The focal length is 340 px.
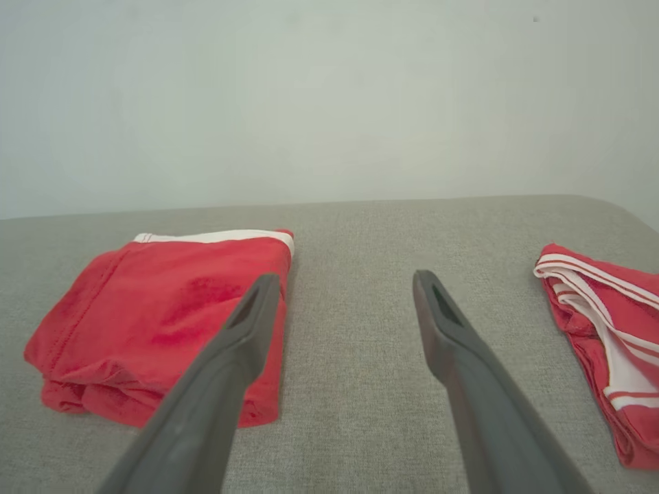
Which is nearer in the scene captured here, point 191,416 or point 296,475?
point 191,416

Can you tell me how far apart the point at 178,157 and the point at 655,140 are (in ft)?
2.717

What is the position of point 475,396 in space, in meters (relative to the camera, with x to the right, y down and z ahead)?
(0.030, 0.031, 0.064)

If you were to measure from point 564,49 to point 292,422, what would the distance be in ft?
2.028

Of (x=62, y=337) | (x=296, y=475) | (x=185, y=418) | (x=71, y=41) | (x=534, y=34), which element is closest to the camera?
(x=185, y=418)

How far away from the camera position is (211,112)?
593 mm

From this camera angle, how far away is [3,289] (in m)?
0.340

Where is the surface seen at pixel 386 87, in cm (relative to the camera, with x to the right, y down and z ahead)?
(9.0, -25.1, 54.3)

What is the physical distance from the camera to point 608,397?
17.7 centimetres

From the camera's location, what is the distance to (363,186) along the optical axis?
625 millimetres

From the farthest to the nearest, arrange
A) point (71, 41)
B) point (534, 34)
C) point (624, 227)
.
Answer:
point (71, 41) → point (534, 34) → point (624, 227)

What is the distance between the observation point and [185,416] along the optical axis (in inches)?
2.48

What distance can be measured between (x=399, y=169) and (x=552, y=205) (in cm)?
26.3

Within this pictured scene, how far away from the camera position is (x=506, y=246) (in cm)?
33.0

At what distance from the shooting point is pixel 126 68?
0.573 m

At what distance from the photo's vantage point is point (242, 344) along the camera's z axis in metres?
0.081

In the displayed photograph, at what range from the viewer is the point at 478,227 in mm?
367

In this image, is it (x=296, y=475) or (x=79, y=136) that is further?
(x=79, y=136)

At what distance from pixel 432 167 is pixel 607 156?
30.2cm

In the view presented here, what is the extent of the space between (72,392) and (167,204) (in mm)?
527

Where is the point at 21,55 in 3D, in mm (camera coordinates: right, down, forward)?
(-495, -309, 579)

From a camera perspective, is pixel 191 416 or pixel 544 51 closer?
pixel 191 416

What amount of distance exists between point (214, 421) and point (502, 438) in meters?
0.054
